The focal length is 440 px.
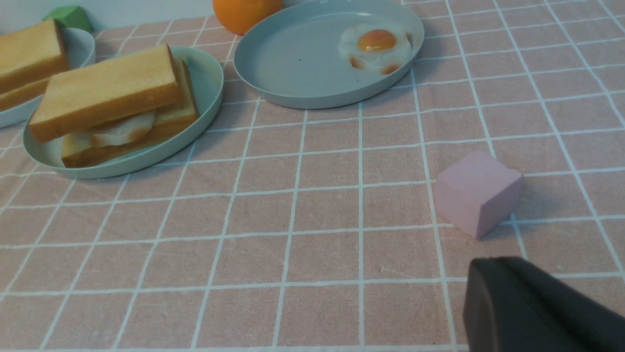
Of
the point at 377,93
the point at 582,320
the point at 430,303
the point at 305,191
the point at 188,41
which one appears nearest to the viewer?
the point at 582,320

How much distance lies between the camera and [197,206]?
0.33m

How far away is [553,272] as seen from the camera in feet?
0.82

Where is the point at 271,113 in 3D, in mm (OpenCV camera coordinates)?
(-45, -63, 398)

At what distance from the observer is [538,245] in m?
0.26

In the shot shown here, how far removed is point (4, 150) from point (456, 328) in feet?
1.42

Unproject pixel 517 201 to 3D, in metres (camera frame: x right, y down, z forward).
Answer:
(0.119, 0.011, 0.271)

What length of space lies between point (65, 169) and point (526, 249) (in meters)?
0.34

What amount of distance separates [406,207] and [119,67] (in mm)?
300

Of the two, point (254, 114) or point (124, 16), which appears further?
point (124, 16)

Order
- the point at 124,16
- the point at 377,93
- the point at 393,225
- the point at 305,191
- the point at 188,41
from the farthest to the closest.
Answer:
the point at 124,16, the point at 188,41, the point at 377,93, the point at 305,191, the point at 393,225

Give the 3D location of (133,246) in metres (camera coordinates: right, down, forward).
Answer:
(-0.132, 0.044, 0.312)

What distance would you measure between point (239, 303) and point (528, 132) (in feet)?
0.78

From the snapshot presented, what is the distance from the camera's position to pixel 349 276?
0.27 m

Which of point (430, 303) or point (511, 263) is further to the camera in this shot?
point (430, 303)

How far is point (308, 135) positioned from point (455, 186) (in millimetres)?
147

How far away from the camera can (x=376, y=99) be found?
38.8cm

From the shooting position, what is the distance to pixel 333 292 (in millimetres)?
262

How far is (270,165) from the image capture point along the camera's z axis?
34.9 centimetres

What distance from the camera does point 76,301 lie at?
28.6 cm

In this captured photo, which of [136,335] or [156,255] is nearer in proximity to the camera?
[136,335]

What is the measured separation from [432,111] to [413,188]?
0.290 ft

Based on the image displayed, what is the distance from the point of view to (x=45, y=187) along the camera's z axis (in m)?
0.37
